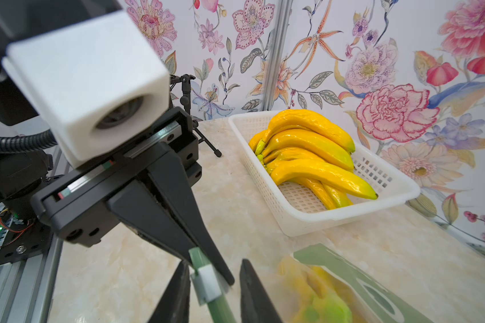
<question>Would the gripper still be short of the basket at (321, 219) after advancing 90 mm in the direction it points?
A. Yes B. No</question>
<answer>A.</answer>
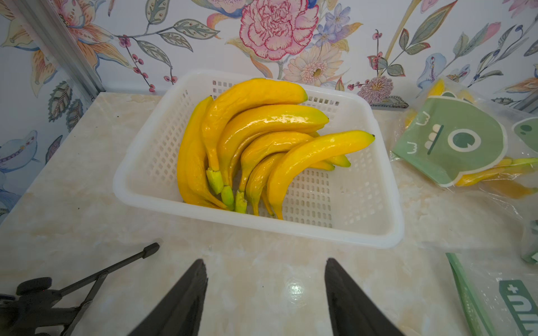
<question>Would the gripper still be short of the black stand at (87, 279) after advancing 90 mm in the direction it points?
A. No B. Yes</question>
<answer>A.</answer>
